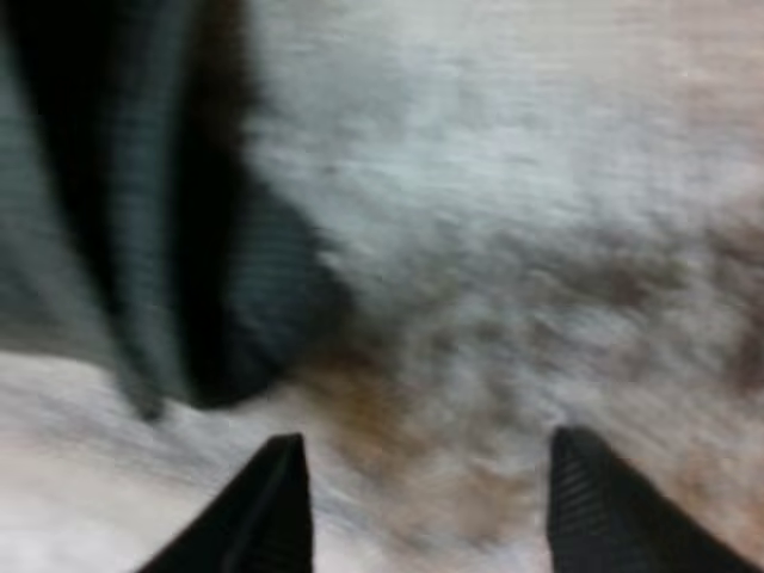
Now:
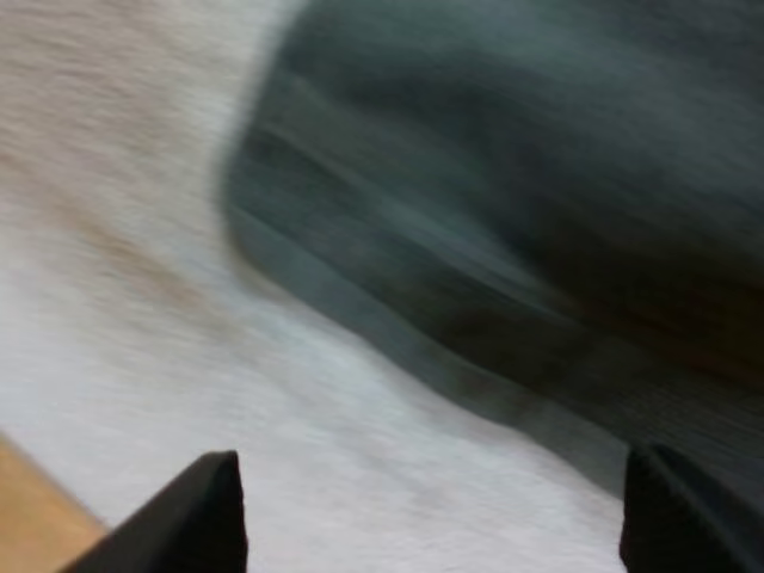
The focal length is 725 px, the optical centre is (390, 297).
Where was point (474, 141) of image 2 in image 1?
out of view
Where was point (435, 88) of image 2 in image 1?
out of view
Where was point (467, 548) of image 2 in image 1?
out of view
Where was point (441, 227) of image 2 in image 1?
out of view
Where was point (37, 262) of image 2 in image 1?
out of view
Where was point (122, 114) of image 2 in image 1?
out of view
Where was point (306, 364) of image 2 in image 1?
out of view
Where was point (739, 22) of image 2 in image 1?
out of view
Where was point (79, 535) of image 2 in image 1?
out of view
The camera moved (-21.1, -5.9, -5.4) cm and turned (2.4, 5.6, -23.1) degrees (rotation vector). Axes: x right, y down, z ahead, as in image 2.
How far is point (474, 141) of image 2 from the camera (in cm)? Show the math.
Same point in image 1: out of view, so can't triangulate
Estimated depth ≈ 23.9 cm
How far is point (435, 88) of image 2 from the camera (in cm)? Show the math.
Same point in image 1: out of view, so can't triangulate
Estimated depth ≈ 24.3 cm
